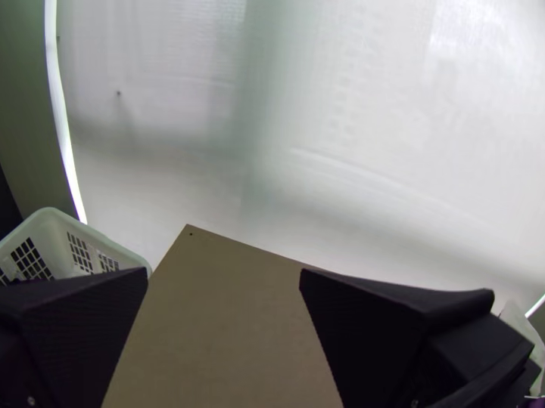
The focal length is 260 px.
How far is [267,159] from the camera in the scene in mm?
501

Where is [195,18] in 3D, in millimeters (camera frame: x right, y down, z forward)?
(-115, -323, 353)

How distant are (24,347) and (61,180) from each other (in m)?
0.859

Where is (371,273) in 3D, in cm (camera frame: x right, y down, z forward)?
(26.1, 17.5, 62.6)

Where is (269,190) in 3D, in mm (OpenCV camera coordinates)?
(-7, -29, 542)

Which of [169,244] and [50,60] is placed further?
[169,244]

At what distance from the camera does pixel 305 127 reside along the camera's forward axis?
45.2cm

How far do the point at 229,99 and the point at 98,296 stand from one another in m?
0.440

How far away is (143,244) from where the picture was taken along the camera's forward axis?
2.404 ft

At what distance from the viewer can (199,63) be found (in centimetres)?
40.5

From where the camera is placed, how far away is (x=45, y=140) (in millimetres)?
541

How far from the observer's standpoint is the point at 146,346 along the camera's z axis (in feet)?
1.124

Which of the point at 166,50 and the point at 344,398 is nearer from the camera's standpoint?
the point at 344,398

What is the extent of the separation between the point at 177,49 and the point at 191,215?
1.283 feet

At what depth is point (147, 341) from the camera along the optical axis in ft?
1.149

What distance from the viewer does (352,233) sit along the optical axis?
566mm

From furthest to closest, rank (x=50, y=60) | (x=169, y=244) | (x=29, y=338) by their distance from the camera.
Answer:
(x=169, y=244) → (x=50, y=60) → (x=29, y=338)

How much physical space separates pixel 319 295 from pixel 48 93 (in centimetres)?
76.3

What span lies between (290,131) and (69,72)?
543 millimetres

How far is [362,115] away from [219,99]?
259 millimetres

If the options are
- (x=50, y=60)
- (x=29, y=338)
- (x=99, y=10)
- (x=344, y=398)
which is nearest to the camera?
(x=29, y=338)

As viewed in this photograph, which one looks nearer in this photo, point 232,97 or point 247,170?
point 232,97

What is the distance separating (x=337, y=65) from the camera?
1.239ft
